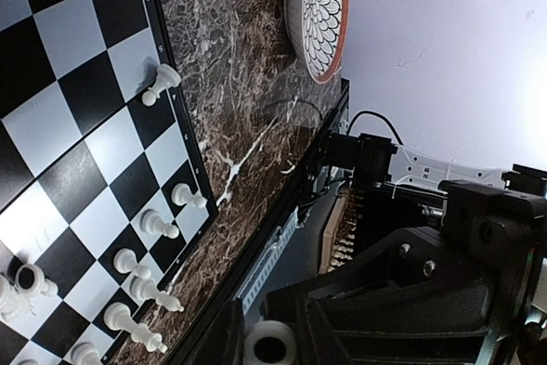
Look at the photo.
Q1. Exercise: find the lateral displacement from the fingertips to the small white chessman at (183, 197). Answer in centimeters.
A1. Left: 5.7 centimeters

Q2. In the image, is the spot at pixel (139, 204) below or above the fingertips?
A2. Above

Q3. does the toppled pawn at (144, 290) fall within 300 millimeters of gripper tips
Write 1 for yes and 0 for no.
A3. 1

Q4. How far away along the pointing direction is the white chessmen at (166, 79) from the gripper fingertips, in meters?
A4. 0.108 meters

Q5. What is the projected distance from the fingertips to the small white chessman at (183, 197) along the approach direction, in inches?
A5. 4.5 inches

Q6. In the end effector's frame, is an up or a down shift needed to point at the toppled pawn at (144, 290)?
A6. Down

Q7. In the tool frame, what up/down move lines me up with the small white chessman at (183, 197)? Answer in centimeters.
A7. Down: 3.1 centimeters

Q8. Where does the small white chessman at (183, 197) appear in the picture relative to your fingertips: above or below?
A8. Above

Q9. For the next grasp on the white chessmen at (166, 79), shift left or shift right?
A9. Left

